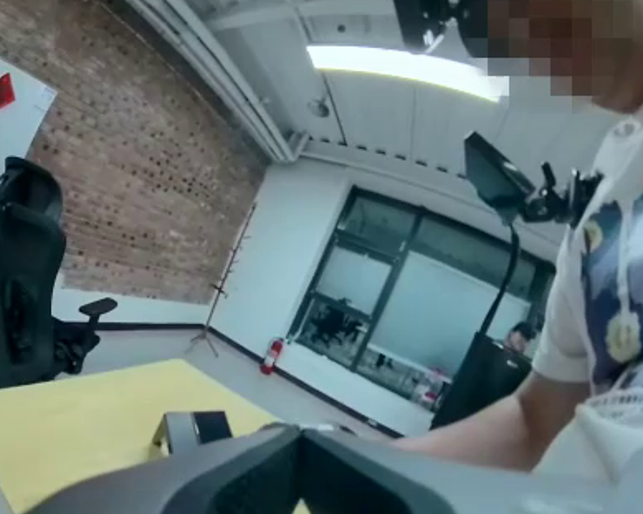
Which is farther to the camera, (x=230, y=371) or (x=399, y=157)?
(x=399, y=157)

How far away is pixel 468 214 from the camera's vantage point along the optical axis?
8.575 ft

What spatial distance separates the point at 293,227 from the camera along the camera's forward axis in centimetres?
300.0

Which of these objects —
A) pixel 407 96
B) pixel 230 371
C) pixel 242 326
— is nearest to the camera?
pixel 407 96

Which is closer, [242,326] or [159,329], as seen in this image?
[159,329]

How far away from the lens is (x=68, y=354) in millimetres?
643

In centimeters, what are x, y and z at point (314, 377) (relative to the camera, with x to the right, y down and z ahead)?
(-5.6, 133.8, 257.0)

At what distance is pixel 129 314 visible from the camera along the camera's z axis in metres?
1.89

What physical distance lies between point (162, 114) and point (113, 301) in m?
1.62

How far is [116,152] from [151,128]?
1.133 ft

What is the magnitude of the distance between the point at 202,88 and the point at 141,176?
3.153 feet

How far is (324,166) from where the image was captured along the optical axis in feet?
10.21

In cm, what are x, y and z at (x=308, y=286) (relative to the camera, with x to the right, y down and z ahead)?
(-15.4, 34.8, 295.4)

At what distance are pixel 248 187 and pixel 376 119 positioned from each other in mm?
1604

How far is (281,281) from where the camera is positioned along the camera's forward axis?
286.9cm

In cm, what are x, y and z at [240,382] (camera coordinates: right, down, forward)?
(-73.0, 112.4, 199.1)

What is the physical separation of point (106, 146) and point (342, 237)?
2.53 m

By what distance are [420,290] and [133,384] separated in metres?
2.81

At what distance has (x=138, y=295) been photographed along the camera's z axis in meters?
1.96

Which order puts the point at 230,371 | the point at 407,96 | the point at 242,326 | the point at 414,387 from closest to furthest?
1. the point at 407,96
2. the point at 230,371
3. the point at 414,387
4. the point at 242,326

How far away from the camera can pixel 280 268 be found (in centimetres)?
291.2

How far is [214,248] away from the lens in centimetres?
274.2

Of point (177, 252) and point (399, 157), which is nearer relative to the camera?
point (177, 252)
